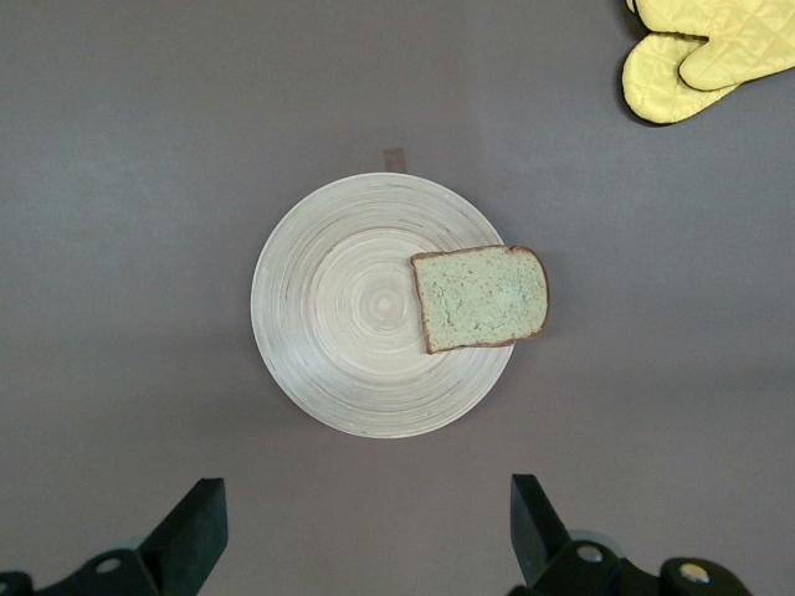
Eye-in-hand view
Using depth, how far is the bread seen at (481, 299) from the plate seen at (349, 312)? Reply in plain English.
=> Straight-line distance, the bread seen at (481, 299) to the plate seen at (349, 312): 15.6 cm.
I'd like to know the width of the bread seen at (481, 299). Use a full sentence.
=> Edge to edge, the bread seen at (481, 299) spans 14.0 cm.
